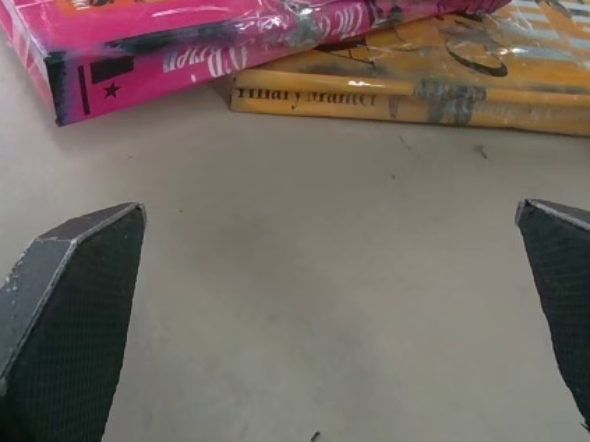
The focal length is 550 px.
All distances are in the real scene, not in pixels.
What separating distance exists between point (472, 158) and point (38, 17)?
179mm

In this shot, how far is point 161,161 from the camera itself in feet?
0.669

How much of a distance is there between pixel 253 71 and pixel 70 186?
0.083 m

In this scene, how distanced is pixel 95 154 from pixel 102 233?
12.9cm

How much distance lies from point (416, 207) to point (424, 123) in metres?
0.057

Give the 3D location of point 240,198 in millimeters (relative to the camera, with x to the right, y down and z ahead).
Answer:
(-20, -8, 200)

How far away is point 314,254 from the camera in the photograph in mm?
188

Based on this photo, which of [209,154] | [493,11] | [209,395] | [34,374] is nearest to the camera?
[34,374]

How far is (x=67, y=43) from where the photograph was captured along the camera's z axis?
16.9 centimetres

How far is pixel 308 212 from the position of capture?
201 millimetres

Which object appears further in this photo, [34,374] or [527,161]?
[527,161]

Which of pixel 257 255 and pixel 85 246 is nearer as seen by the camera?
pixel 85 246

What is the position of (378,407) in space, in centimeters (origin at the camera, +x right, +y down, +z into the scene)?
(2.3, 5.2, 15.8)

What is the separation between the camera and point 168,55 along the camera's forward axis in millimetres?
185

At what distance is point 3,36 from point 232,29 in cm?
11.3

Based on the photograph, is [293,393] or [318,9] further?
[318,9]

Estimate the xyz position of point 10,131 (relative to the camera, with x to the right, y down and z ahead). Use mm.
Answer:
(-106, -33, 200)

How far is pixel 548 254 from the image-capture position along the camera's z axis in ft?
0.308

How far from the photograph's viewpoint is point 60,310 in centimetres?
6.7

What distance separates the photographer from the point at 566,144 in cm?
26.3

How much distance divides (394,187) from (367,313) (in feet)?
0.204

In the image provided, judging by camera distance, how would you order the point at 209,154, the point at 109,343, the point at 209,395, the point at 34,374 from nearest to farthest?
the point at 34,374 → the point at 109,343 → the point at 209,395 → the point at 209,154

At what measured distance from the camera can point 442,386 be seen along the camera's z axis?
16.4 cm
